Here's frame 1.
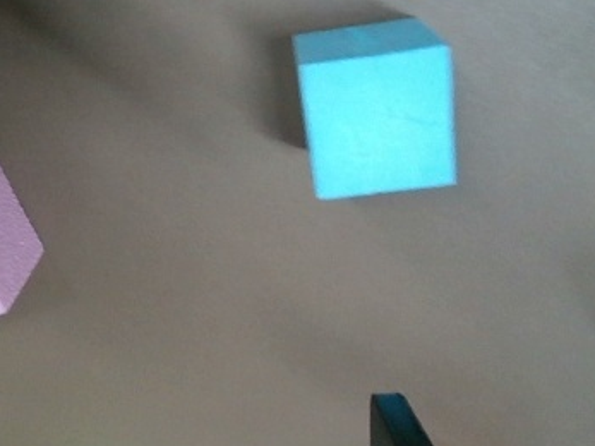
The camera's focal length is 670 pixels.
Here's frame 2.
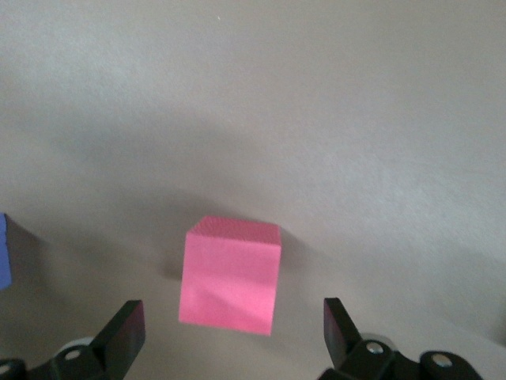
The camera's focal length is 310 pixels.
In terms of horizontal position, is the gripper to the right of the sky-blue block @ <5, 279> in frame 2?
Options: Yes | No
Yes
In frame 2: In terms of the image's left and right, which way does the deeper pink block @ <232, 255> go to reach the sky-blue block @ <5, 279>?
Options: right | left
left
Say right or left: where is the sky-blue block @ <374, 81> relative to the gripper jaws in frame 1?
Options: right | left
right
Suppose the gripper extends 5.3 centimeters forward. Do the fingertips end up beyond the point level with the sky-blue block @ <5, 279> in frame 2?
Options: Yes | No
No
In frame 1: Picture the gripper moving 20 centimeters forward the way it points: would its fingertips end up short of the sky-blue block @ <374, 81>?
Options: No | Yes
No
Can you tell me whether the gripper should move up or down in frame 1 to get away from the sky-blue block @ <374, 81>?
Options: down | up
down
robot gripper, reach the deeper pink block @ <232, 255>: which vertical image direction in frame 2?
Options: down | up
up
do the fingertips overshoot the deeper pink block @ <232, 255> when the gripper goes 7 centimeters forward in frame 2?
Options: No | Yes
Yes
